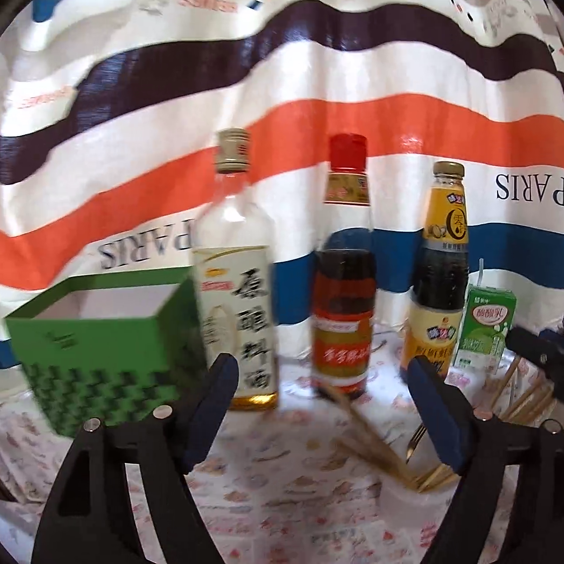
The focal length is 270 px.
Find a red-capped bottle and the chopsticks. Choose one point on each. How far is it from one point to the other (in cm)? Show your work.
Red-capped bottle: at (344, 300), depth ≈ 23.3 cm
Chopsticks: at (366, 436), depth ≈ 23.8 cm
Offset in the image plane ≈ 14.1 cm
Depth offset = 23.8 - 23.3 = 0.5 cm
Distance = sqrt(offset in the image plane^2 + depth offset^2) = sqrt(14.1^2 + 0.5^2) = 14.1 cm
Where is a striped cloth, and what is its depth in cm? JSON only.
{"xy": [366, 124], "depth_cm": 23.9}
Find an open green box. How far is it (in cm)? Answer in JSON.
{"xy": [102, 344], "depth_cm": 13.4}
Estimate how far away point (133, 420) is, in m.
0.16
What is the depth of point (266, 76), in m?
0.19
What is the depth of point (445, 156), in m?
0.24
